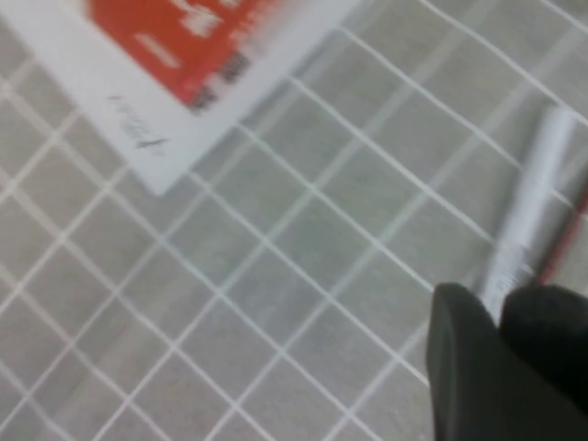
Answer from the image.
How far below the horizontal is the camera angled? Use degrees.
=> Approx. 78°.
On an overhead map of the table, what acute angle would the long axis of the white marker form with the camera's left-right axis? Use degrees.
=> Approx. 69°.
